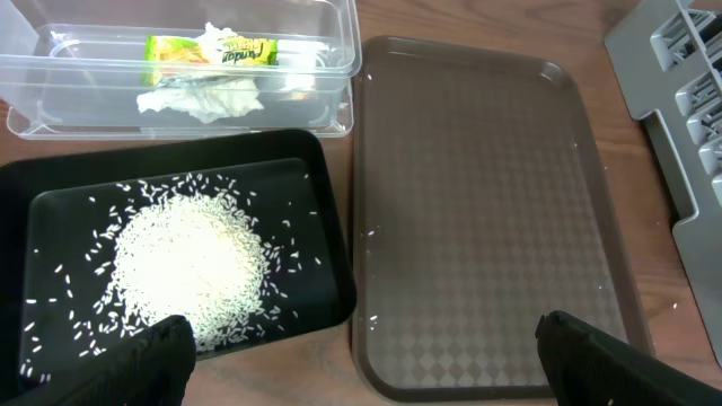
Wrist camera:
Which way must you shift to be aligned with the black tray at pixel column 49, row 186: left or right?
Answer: left
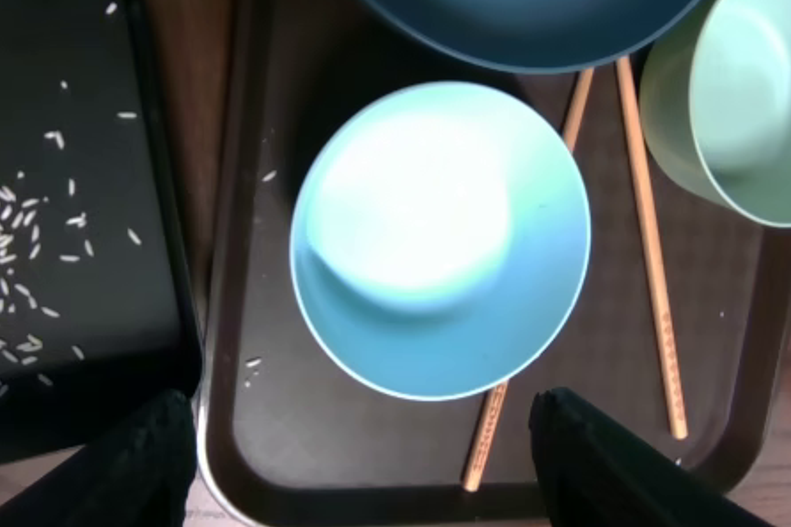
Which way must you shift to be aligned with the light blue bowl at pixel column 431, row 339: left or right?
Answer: right
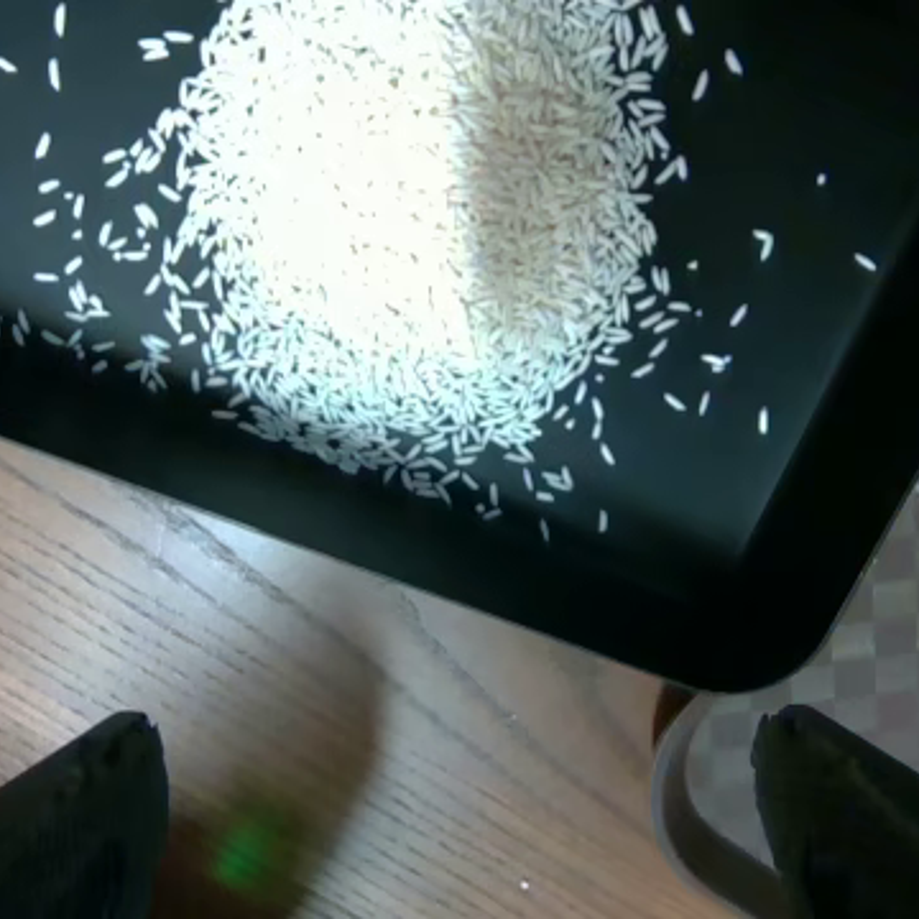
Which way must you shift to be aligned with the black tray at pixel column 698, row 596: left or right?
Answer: right
